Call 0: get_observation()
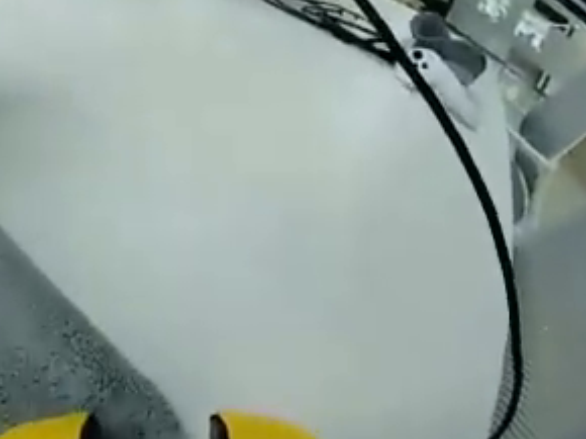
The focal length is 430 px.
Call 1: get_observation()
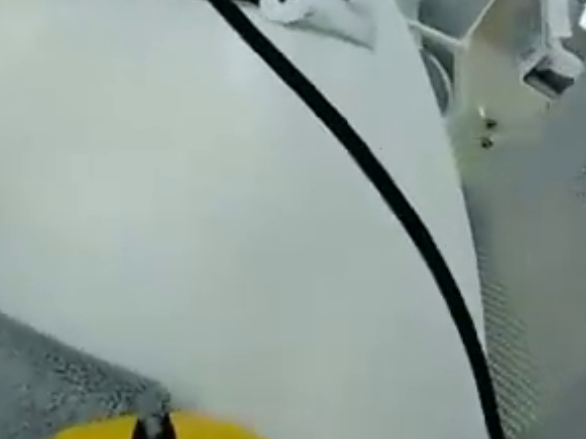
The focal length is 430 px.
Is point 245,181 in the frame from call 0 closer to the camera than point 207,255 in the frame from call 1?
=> No.
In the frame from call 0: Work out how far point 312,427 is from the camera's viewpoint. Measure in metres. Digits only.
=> 0.146
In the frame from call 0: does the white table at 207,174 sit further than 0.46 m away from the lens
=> No.
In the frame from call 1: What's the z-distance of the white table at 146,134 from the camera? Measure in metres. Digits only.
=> 0.233
